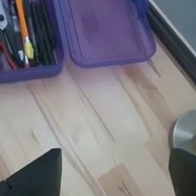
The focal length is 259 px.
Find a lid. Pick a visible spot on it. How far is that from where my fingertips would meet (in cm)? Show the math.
Where the fingertips would meet: at (117, 157), depth ≈ 10.9 cm
Lid: at (99, 17), depth ≈ 44.4 cm
Ahead = object depth − fingertip depth = 44.4 − 10.9 = 33.5 cm
Right of the fingertips ≈ 0.1 cm
Down from the fingertips ≈ -18.4 cm
Total distance = √(ahead² + right² + down²) = √(33.5² + 0.1² + (-18.4)²) = 38.2 cm
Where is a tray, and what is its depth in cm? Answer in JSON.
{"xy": [13, 73], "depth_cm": 35.6}
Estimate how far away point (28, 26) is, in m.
0.407
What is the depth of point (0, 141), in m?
0.353
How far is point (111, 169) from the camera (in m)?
0.357
